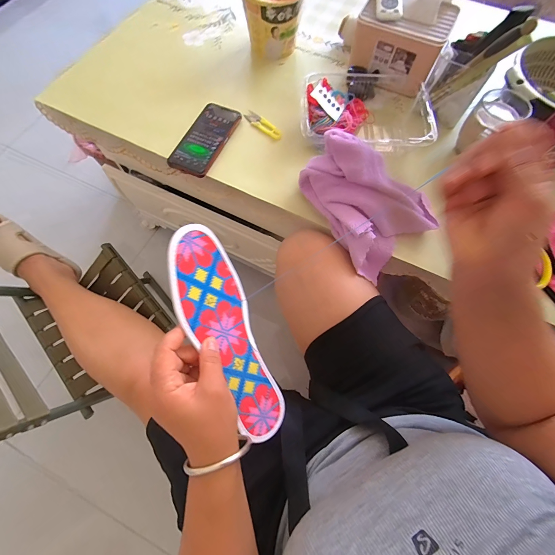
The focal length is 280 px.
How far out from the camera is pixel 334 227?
17.91 inches

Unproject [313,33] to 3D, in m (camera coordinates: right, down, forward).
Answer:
(0.085, -0.575, 0.658)

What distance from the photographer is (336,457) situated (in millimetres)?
340

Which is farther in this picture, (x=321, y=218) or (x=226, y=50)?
(x=226, y=50)

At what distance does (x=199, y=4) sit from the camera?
69.9 centimetres

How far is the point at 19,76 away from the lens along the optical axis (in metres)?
1.476

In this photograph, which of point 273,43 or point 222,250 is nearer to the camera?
point 222,250

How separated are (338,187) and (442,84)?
0.922 ft

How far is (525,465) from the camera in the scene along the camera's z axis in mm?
238

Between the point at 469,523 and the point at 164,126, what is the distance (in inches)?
26.50

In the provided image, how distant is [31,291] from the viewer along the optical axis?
0.666 m

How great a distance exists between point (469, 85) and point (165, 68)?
0.584 meters

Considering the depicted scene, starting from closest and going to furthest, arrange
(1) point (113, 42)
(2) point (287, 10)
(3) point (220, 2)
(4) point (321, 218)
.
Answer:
(4) point (321, 218)
(2) point (287, 10)
(1) point (113, 42)
(3) point (220, 2)

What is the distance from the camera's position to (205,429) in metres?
0.246

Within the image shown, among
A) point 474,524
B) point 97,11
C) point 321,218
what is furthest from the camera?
point 97,11

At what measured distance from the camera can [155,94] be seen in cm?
55.4

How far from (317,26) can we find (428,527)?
2.966 ft

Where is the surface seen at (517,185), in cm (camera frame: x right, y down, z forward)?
(18.1, -6.9, 21.0)

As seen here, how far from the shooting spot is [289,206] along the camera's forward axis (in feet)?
1.584

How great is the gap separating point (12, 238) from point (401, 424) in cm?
84.4

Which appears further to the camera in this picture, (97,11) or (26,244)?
(97,11)

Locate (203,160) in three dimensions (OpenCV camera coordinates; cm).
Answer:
(-13.4, -21.1, 50.6)

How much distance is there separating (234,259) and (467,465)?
2.319 feet
